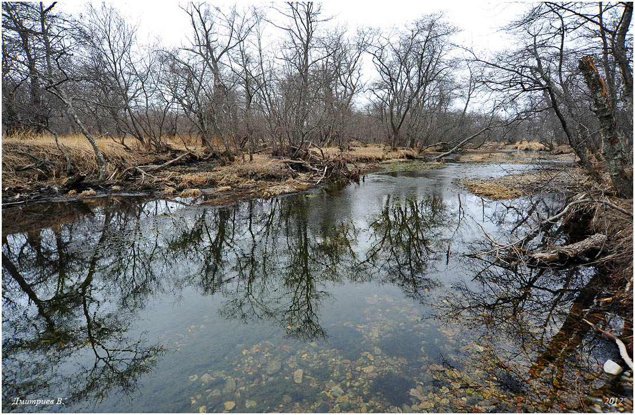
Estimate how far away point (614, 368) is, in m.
2.938
